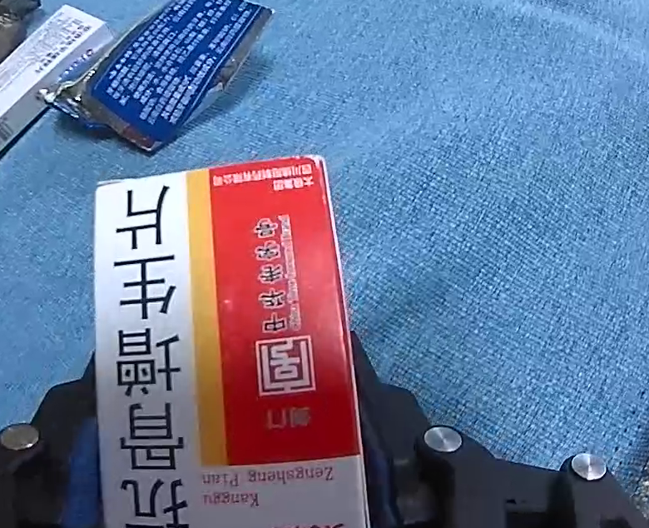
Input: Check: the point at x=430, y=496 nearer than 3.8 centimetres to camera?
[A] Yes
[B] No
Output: B
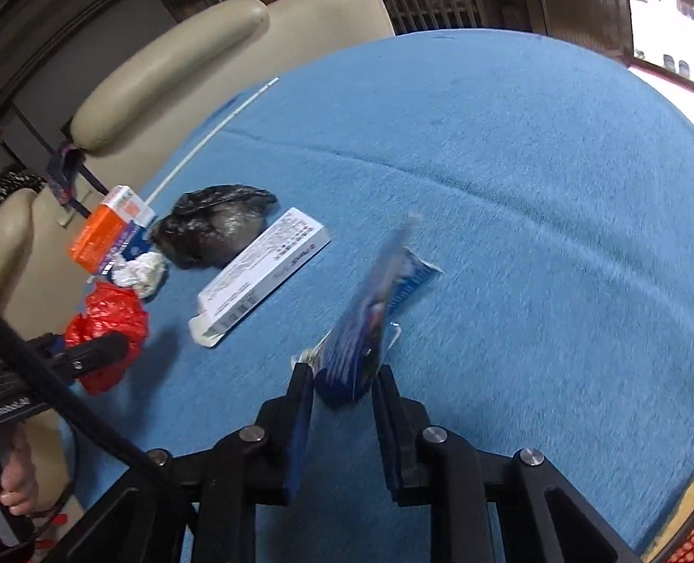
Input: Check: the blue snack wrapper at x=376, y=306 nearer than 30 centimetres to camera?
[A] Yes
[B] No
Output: A
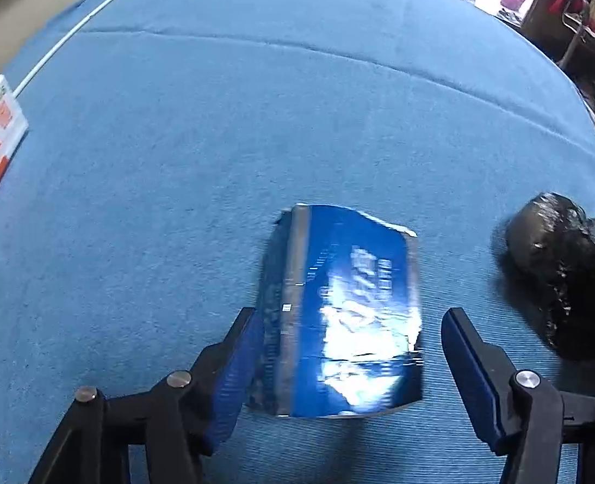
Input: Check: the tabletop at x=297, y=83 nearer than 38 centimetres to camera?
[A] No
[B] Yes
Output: B
